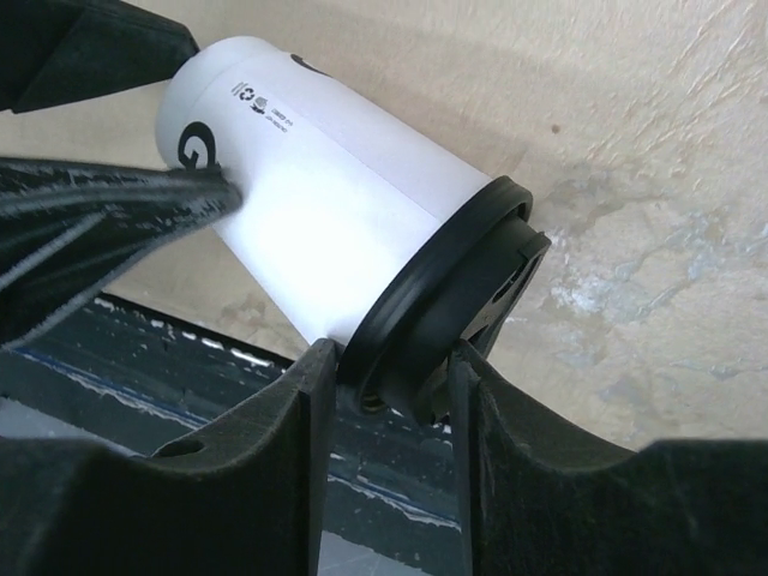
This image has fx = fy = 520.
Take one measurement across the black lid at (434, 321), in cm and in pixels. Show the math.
Actual size ≈ 7.5 cm
Edge pixels: (374, 410), (525, 189)
Size in the image = √((525 − 374)² + (410 − 189)²) = 268 px
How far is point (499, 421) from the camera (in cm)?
8.6
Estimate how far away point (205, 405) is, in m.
0.312
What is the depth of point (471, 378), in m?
0.110
